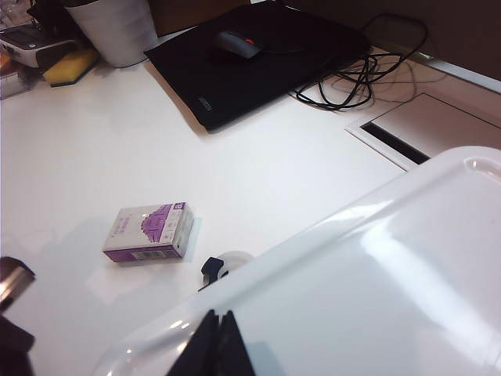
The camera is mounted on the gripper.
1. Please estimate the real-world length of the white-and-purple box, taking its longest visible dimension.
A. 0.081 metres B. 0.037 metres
A. 0.081 metres
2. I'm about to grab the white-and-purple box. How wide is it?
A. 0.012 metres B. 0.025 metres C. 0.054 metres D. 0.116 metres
C. 0.054 metres
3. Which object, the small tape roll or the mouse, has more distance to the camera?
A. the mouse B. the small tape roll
A. the mouse
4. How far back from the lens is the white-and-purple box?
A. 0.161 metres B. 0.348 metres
B. 0.348 metres
